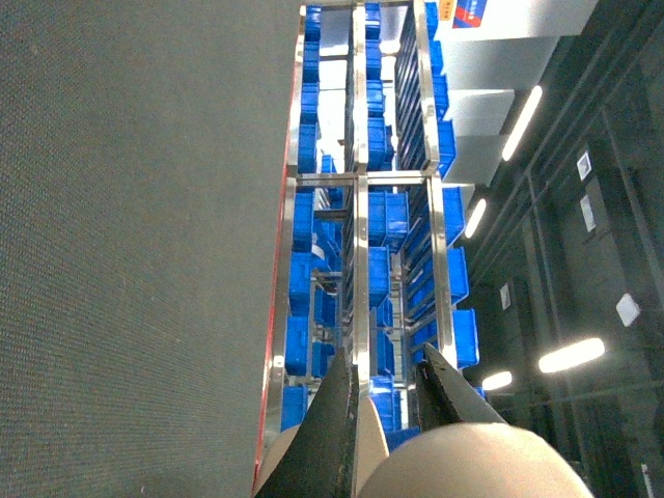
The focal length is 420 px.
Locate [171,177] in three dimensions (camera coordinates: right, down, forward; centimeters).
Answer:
(-13.7, -6.5, 33.2)

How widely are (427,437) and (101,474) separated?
0.25 meters

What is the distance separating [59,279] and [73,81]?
10.6 centimetres

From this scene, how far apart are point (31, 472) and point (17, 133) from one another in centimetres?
15.7

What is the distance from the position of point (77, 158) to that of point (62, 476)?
0.548 feet

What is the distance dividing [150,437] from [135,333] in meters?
0.08

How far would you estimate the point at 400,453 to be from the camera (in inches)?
2.53

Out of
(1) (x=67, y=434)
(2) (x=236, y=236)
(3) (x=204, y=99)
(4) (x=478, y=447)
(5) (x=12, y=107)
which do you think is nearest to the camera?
(4) (x=478, y=447)

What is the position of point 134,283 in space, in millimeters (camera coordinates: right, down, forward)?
(-139, 17, 275)

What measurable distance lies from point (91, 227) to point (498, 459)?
24.6 centimetres

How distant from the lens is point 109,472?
9.66 inches

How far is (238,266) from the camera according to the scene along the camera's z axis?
483mm

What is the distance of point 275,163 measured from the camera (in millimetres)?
684

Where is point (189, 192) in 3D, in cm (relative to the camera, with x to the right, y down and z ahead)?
(-13.5, -5.8, 36.5)

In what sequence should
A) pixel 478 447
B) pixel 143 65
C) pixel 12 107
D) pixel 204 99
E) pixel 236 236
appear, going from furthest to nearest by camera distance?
pixel 236 236 → pixel 204 99 → pixel 143 65 → pixel 12 107 → pixel 478 447

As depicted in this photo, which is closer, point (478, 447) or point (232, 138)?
point (478, 447)

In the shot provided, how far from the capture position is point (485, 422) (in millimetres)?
75

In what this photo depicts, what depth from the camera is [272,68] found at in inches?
27.29

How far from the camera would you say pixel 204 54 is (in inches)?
15.85

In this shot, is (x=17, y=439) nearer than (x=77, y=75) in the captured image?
Yes

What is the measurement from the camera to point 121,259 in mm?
262

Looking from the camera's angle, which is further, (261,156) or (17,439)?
(261,156)

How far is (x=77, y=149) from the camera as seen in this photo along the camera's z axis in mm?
222
